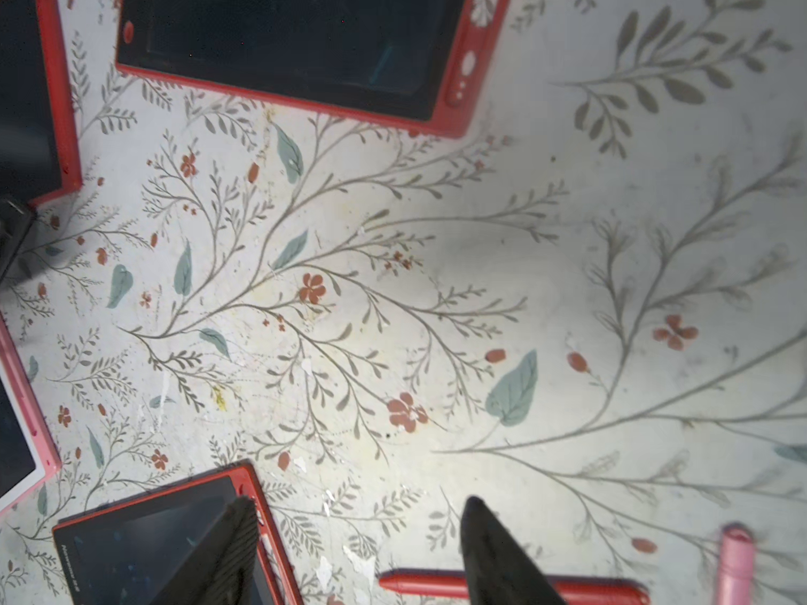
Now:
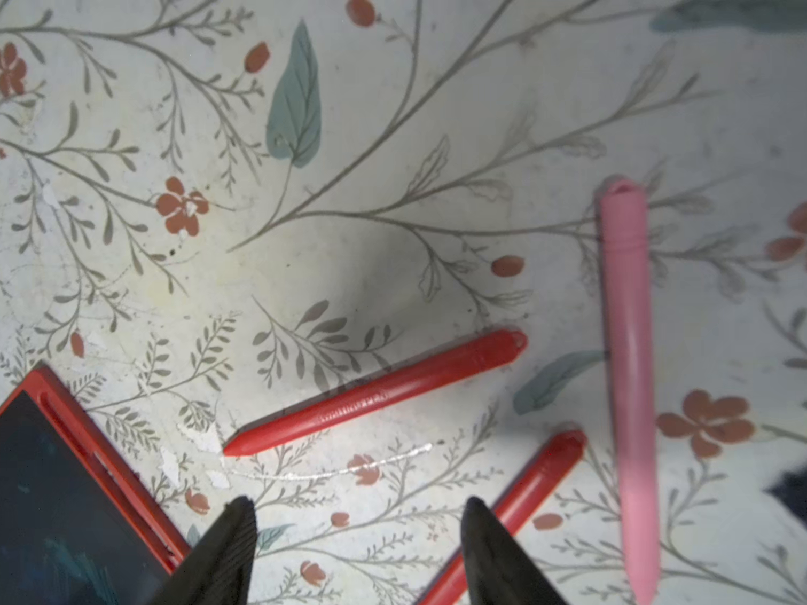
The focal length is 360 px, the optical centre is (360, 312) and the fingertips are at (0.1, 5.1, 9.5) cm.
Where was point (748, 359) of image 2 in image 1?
out of view
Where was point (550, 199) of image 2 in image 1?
[685, 518]
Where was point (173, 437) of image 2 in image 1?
[336, 552]
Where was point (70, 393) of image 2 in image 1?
[262, 489]
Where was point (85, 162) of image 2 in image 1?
[343, 358]
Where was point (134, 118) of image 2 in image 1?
[393, 350]
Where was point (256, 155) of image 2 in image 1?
[475, 406]
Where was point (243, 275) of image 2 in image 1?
[438, 471]
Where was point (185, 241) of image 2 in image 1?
[400, 432]
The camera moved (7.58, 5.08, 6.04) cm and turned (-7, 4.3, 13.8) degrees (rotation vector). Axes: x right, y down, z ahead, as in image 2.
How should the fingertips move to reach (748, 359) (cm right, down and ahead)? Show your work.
Match in image 1: out of view, so can't triangulate
Depth ≈ 8.7 cm
Right of the camera = (x - centre x) · depth / focal length = (748 - 360) · 8.7 / 360 = 9.4 cm
Down from the camera = (y - centre y) · depth / focal length = (359 - 312) · 8.7 / 360 = 1.1 cm
Offset = (right, down, depth) - fingertips = (9.4, 1.1, 8.7) - (0.1, 5.1, 9.5) = (9.3, -4.0, -0.8) cm
Between the fingers? no
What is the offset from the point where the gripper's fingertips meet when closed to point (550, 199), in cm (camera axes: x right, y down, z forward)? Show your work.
Match in image 1: (685, 518)
Lens distortion: small, but non-square pixels can throw off triangulation
Depth ≈ 9.0 cm
Right of the camera ≈ 4.8 cm
Down from the camera ≈ -2.6 cm
Offset = (right, down, depth) - fingertips = (4.8, -2.6, 9.0) - (0.1, 5.1, 9.5) = (4.7, -7.7, -0.5) cm
Between the fingers? no
